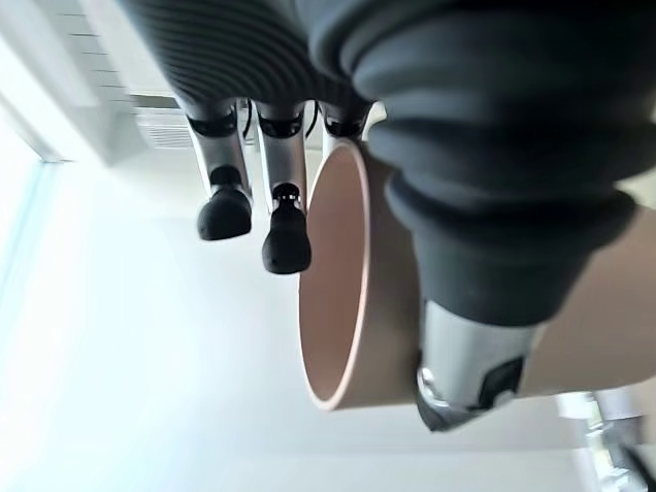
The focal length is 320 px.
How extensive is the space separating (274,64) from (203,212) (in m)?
0.063

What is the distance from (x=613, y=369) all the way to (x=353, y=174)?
12.4 centimetres

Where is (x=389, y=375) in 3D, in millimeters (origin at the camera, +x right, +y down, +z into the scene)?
(19, 42, 101)

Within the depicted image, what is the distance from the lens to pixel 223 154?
0.127 meters

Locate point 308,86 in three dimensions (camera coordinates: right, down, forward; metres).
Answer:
(-0.005, -0.042, 0.088)

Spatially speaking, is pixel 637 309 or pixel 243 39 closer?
pixel 243 39

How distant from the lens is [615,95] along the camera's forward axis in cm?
4.3

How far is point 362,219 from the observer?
0.545 ft

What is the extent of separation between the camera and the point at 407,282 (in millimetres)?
93

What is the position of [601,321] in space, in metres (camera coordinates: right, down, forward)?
(0.093, 0.026, 0.107)

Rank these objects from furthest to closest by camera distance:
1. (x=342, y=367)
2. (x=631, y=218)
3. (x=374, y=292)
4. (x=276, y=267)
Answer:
(x=342, y=367) > (x=276, y=267) > (x=374, y=292) > (x=631, y=218)

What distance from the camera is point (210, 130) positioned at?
11.7 cm

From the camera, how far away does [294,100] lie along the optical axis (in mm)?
94

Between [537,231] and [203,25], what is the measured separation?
0.247ft

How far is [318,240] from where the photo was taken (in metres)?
0.177

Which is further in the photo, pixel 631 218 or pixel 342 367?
pixel 342 367

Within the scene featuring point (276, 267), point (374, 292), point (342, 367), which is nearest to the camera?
point (374, 292)

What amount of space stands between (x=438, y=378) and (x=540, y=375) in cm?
5.9

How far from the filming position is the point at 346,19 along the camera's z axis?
0.050 m

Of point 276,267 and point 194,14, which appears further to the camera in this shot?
point 276,267

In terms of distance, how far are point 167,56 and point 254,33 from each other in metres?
0.022

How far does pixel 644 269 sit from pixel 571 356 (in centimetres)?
3.9

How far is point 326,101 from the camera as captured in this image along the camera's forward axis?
0.329ft
